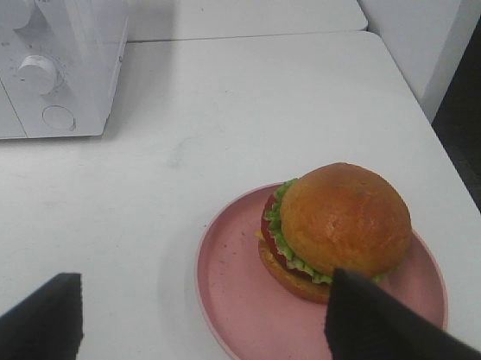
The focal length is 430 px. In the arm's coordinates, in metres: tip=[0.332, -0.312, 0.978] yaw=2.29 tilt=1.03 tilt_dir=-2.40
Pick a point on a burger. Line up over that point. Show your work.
Burger: pixel (343, 220)
Spot straight below the gripper: below the picture
Offset right in the picture ≈ 0.101 m
Offset up in the picture ≈ 0.129 m
Picture right, in the arm's axes = (cos(yaw), sin(yaw)) = (cos(2.29), sin(2.29)) = (-0.659, 0.752)
Picture up, in the arm's axes = (-sin(yaw), cos(yaw)) = (-0.752, -0.659)
Move = offset right * picture right + offset up * picture up = 0.101 * (-0.659, 0.752) + 0.129 * (-0.752, -0.659) = (-0.164, -0.009) m
Goal = tip + move = (0.332, -0.312) + (-0.164, -0.009) = (0.168, -0.321) m
Distance to move = sqrt((-0.164)^2 + (-0.009)^2) = 0.164 m
Lined up to begin with (within 0.02 m)? 0.164 >= 0.02, so no
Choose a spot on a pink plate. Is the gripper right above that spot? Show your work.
Pink plate: pixel (248, 320)
Spot straight below the gripper: below the picture
Offset right in the picture ≈ 0.034 m
Offset up in the picture ≈ 0.090 m
Picture right, in the arm's axes = (cos(yaw), sin(yaw)) = (cos(2.29), sin(2.29)) = (-0.659, 0.752)
Picture up, in the arm's axes = (-sin(yaw), cos(yaw)) = (-0.752, -0.659)
Move = offset right * picture right + offset up * picture up = 0.034 * (-0.659, 0.752) + 0.090 * (-0.752, -0.659) = (-0.090, -0.034) m
Goal = tip + move = (0.332, -0.312) + (-0.090, -0.034) = (0.242, -0.346) m
Distance to move = sqrt((-0.090)^2 + (-0.034)^2) = 0.096 m
Lined up (within 0.02 m)? 0.096 >= 0.02, so no
